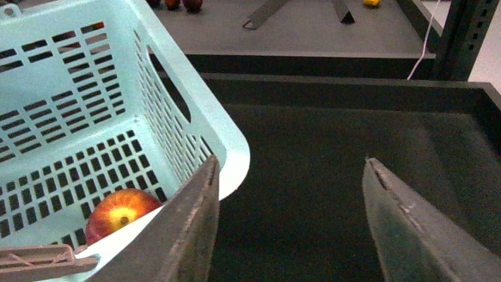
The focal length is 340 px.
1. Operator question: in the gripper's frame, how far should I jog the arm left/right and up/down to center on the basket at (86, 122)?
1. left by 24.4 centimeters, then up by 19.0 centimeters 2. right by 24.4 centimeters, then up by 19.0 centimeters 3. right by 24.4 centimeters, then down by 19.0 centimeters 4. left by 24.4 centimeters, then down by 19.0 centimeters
4.
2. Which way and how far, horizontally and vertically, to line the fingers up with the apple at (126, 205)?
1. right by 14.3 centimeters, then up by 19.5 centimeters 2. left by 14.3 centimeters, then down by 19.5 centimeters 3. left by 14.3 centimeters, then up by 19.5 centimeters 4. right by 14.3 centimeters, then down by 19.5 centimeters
2.
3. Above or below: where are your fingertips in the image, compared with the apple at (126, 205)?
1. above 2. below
1.
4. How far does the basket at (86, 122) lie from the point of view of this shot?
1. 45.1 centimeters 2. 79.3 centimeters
1.
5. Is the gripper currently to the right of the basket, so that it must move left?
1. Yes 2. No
1.
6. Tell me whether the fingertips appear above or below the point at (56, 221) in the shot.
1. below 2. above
2.
